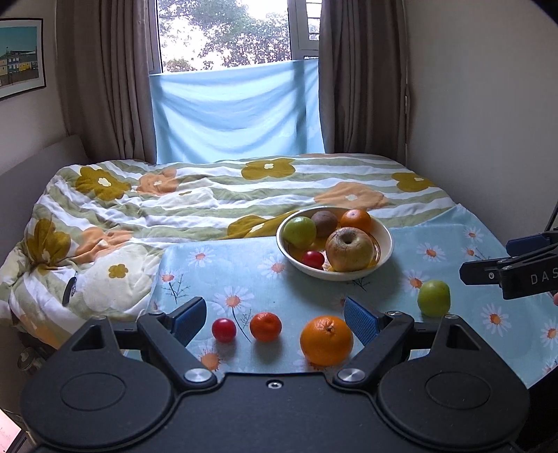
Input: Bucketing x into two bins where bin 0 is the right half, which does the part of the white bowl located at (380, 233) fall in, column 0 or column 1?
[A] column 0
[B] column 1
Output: [A]
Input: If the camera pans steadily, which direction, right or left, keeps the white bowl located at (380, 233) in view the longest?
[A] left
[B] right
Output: [B]
